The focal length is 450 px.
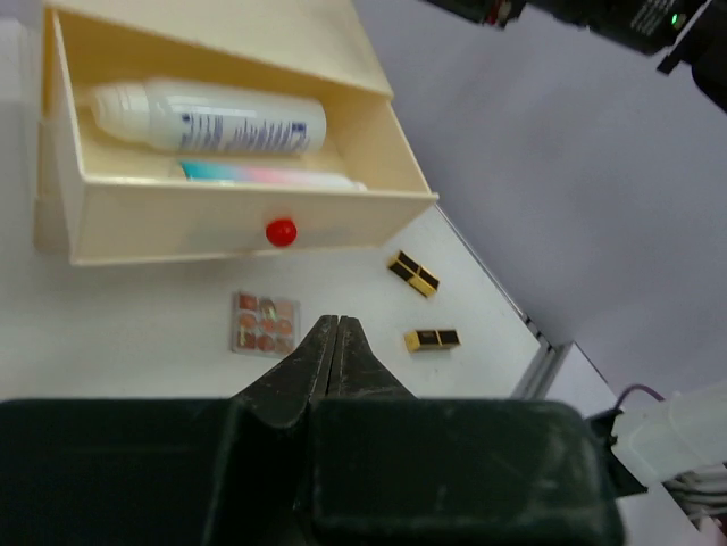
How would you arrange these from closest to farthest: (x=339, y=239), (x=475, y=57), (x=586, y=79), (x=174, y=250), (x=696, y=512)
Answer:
(x=174, y=250) → (x=339, y=239) → (x=586, y=79) → (x=475, y=57) → (x=696, y=512)

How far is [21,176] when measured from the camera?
40.1cm

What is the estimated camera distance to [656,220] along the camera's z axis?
0.628 meters

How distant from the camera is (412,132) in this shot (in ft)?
2.561

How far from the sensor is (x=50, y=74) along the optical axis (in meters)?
0.226

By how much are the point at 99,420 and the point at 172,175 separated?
0.282 metres

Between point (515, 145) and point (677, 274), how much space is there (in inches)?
11.90

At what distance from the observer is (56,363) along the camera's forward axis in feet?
1.149

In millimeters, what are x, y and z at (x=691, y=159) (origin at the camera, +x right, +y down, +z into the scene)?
(440, -153, 576)

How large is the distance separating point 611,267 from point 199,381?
0.620m

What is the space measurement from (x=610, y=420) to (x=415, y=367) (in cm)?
22.5

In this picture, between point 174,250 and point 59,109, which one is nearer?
point 59,109

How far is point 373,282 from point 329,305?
0.082 meters

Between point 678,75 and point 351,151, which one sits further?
point 678,75

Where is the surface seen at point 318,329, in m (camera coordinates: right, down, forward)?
(-0.011, 0.015, 0.129)

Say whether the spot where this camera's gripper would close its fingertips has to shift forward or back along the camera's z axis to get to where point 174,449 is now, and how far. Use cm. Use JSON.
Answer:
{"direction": "back", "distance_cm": 11.7}

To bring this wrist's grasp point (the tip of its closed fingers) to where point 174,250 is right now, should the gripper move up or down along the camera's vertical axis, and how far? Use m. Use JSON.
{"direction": "up", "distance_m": 0.032}

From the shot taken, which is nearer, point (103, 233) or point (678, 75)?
point (103, 233)

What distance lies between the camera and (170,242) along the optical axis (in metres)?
0.248

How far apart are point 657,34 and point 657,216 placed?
1.292ft

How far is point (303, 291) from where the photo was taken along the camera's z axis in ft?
1.696

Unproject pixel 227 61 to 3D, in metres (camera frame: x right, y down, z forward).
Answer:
(-0.080, -0.135, 0.277)

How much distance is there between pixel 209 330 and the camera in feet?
1.420

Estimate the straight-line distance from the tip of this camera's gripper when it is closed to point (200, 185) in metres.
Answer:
0.114

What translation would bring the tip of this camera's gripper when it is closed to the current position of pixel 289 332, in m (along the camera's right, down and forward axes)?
(-0.065, 0.042, 0.325)

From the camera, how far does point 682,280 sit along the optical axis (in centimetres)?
64.0

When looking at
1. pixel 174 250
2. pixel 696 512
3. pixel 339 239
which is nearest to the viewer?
pixel 174 250
